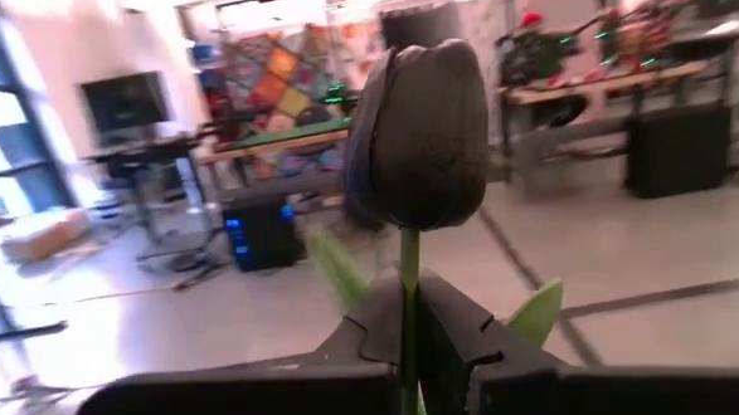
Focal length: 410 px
> The spot at (199,342) or the spot at (239,252): which one is farther away from the camera?
(A) the spot at (199,342)
(B) the spot at (239,252)
(B) the spot at (239,252)
> The spot at (115,14) and the spot at (617,322): distance?
(A) 2.7 m
(B) 5.7 m
(B) 5.7 m
> In this picture, how far from the camera is the spot at (115,14)?
(A) 26.7 m
(B) 4.7 m
(C) 8.4 m
(D) 15.0 m
(B) 4.7 m
> which of the spot at (253,229) and the spot at (617,322) does the camera see from farther away
(A) the spot at (617,322)
(B) the spot at (253,229)
(B) the spot at (253,229)
> Which of these two is further from the camera: the spot at (220,170), the spot at (722,263)?
(A) the spot at (722,263)
(B) the spot at (220,170)
(B) the spot at (220,170)
> Tell me how far it is between the spot at (220,170) and the spot at (239,252).
(A) 0.7 m
(B) 0.4 m
(A) 0.7 m
> Tell me how far it is between the spot at (253,229) and the spot at (199,342).
(A) 9.3 m
(B) 4.3 m
(C) 2.0 m
(D) 0.9 m
(D) 0.9 m
